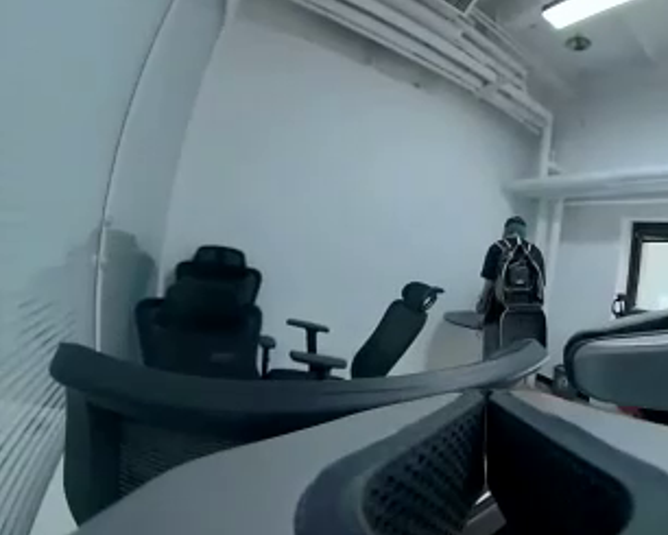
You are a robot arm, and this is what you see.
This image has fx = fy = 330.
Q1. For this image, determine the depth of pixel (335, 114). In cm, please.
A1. The camera is 245.3 centimetres from pixel (335, 114).

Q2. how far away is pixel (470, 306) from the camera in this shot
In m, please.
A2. 2.921 metres from the camera.

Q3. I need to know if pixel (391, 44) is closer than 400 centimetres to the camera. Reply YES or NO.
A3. YES.

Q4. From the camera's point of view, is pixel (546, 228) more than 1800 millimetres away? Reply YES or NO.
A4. YES.

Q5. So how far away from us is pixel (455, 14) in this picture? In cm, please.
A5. 205.4 centimetres.

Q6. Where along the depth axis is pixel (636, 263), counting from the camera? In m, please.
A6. 2.232 metres.

